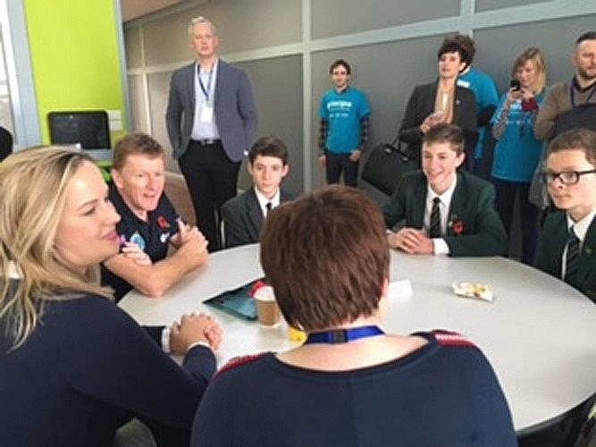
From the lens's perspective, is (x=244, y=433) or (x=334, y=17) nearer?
(x=244, y=433)

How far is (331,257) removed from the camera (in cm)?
71

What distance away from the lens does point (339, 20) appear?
486 centimetres

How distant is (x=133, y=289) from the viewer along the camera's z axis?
5.62ft

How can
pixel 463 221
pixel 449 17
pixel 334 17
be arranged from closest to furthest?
pixel 463 221
pixel 449 17
pixel 334 17

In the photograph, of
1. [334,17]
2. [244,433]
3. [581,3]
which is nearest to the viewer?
[244,433]

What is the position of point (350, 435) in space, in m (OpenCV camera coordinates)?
(0.06, 0.26, 0.62)

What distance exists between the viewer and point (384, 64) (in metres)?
4.47

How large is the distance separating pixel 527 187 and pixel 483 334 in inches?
86.2

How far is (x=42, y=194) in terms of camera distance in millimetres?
1009

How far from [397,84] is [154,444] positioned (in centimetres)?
381

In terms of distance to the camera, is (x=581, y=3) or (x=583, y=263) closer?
(x=583, y=263)

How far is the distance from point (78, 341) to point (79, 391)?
10cm

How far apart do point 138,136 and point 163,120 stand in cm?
657

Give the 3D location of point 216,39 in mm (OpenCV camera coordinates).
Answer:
(-541, -1221, 3424)

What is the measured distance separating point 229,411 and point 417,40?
13.1 feet

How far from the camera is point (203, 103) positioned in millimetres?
3441

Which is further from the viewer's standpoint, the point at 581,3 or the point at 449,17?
the point at 449,17

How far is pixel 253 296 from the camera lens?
1.50 metres

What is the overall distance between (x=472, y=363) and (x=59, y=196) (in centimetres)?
82

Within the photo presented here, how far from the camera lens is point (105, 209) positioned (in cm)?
117

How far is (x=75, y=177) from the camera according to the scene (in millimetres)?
1066

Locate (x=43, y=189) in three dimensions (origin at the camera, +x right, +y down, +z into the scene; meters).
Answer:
(-0.50, -0.07, 1.01)
